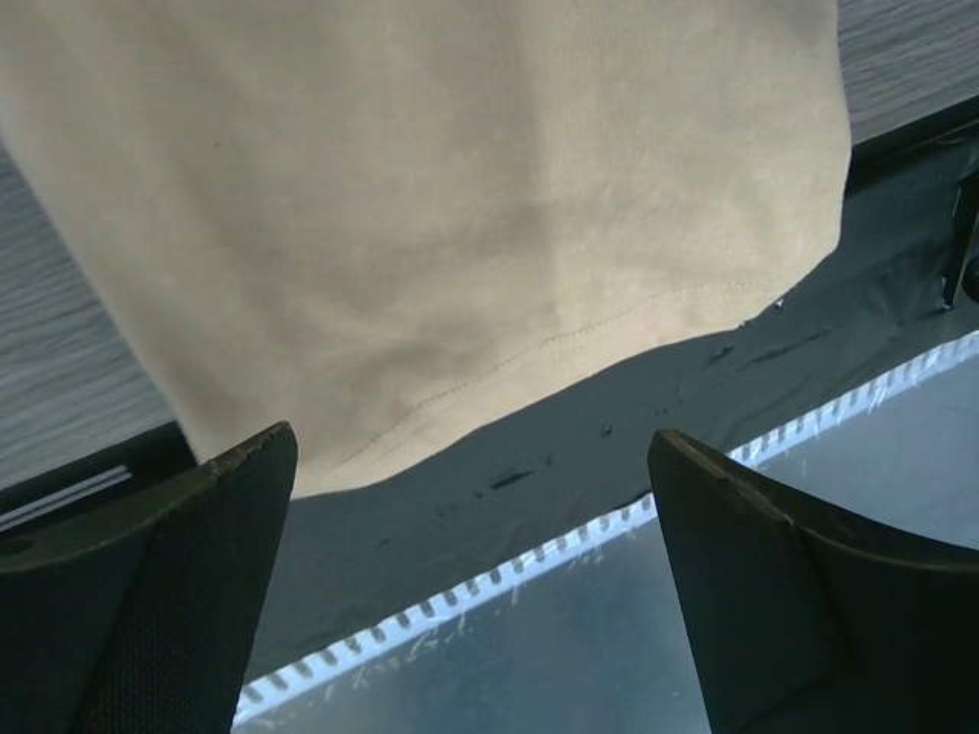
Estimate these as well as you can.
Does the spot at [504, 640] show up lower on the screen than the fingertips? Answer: yes
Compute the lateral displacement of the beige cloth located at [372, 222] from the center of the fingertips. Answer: left by 2.9 cm
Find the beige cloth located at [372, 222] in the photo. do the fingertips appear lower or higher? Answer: lower
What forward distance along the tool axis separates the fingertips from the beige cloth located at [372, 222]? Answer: 5.5 cm
